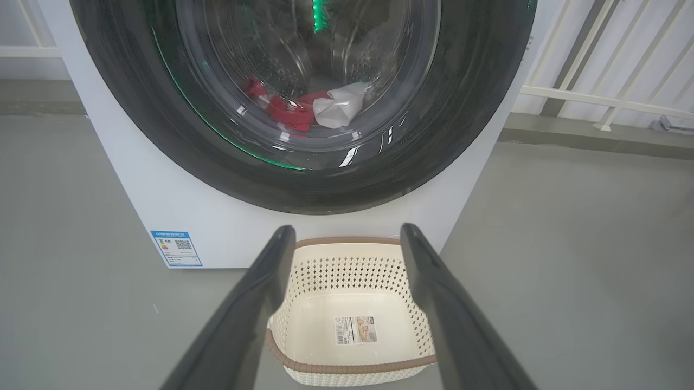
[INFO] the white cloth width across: 8.8 cm
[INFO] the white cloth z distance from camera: 46.0 cm
